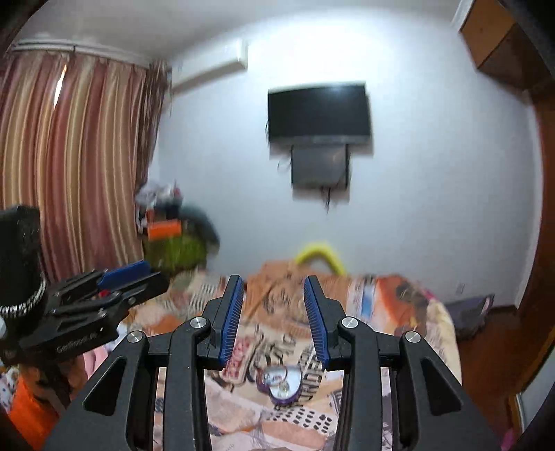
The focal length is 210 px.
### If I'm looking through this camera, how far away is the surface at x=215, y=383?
Somewhere near 37 centimetres.

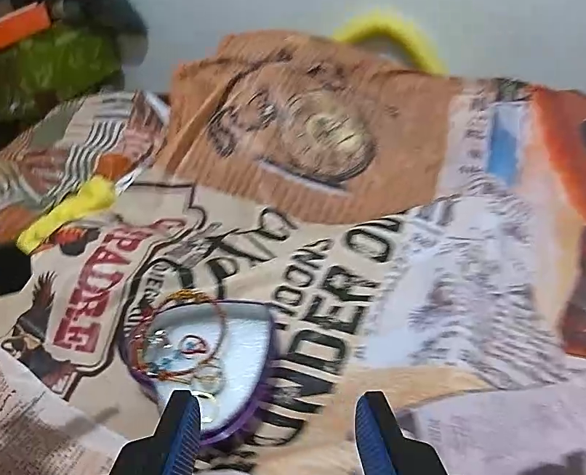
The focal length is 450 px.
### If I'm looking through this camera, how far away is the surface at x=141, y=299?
Somewhere near 34 centimetres.

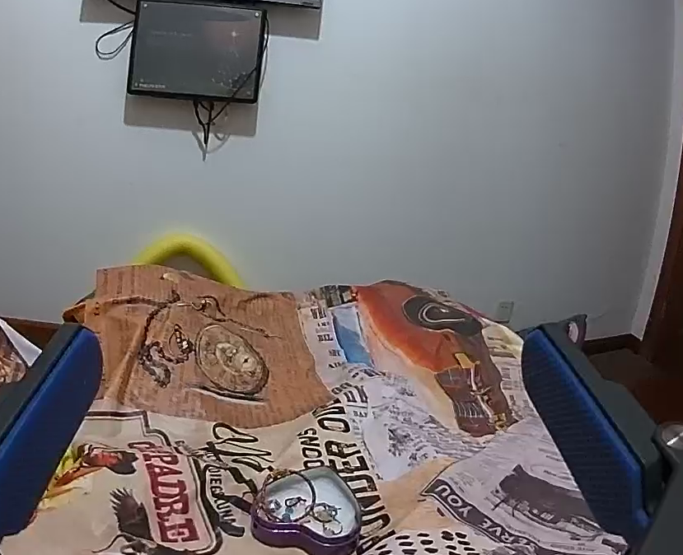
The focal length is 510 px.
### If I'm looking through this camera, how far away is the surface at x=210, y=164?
Somewhere near 150 centimetres.

